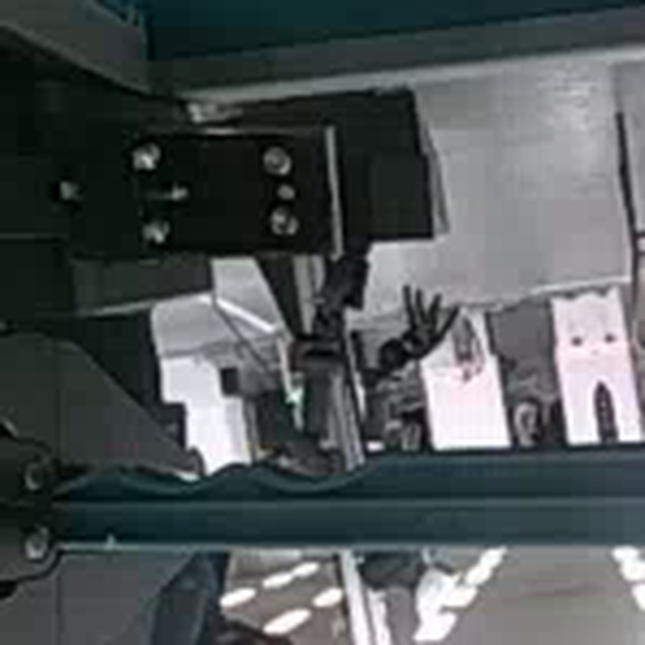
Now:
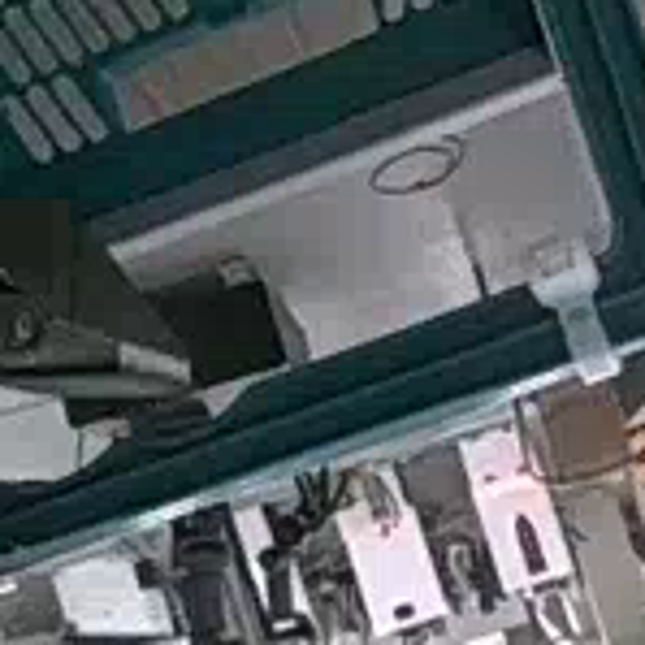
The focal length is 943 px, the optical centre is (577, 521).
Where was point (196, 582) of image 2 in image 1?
[310, 386]
